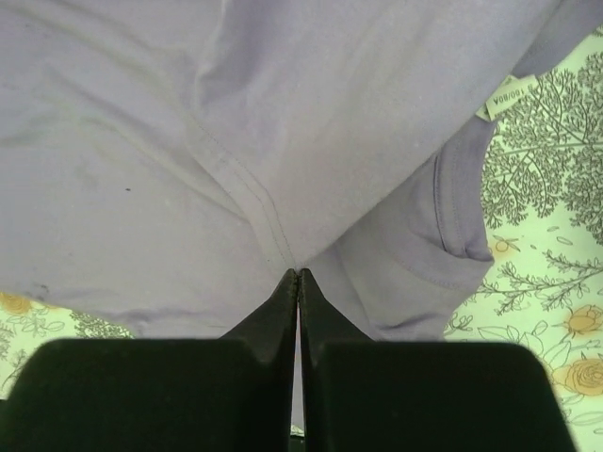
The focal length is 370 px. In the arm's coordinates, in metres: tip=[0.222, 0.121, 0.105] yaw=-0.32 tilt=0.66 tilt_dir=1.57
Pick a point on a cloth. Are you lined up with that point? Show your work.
Cloth: pixel (198, 150)
Going straight down, the gripper lands at: (328, 235)
Gap right in the image ~ -0.089 m
Gap up in the image ~ 0.046 m
Image right, in the arm's axes = (cos(yaw), sin(yaw)) = (cos(-0.32), sin(-0.32)) = (0.949, -0.315)
Image up, in the arm's axes = (-sin(yaw), cos(yaw)) = (0.315, 0.949)
Move = gap right * image right + gap up * image up = -0.089 * (0.949, -0.315) + 0.046 * (0.315, 0.949) = (-0.070, 0.072) m
Goal = tip + move = (0.222, 0.121) + (-0.070, 0.072) = (0.152, 0.193) m
Distance to move = sqrt((-0.070)**2 + 0.072**2) = 0.100 m
Lined up (within 0.02 m)? 0.100 >= 0.02, so no
